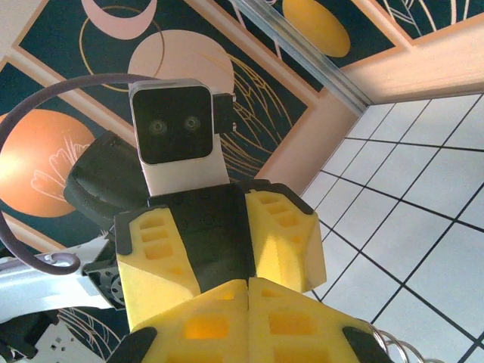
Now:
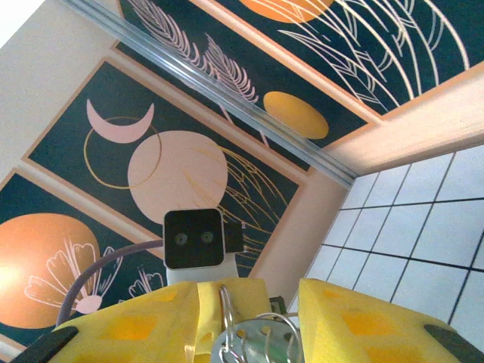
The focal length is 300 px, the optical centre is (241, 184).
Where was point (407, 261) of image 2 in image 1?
[397, 202]
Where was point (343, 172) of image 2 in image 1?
[357, 98]
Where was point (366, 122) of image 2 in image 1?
[393, 45]
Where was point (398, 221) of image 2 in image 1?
[400, 159]
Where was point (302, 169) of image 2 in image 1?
[314, 89]
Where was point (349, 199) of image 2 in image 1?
[356, 127]
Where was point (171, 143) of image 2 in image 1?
[175, 44]
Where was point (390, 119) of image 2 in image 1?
[421, 45]
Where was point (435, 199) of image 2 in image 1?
[445, 142]
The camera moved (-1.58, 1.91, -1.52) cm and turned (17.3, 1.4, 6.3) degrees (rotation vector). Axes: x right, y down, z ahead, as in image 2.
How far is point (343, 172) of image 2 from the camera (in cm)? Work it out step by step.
Same point in image 1: (357, 98)
Lens distortion: small
Corrected for the turn = (357, 98) rotated by (-17.3, -1.4, -6.3) degrees = (339, 180)
Shift in y = 180 - 172 = 8 px, too small to triangulate
Depth: about 81.9 cm
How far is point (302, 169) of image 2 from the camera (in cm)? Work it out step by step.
Same point in image 1: (314, 89)
Lens distortion: small
Corrected for the turn = (314, 89) rotated by (-17.3, -1.4, -6.3) degrees = (297, 176)
Shift in y = 176 - 169 = 7 px, too small to triangulate
Depth: about 82.5 cm
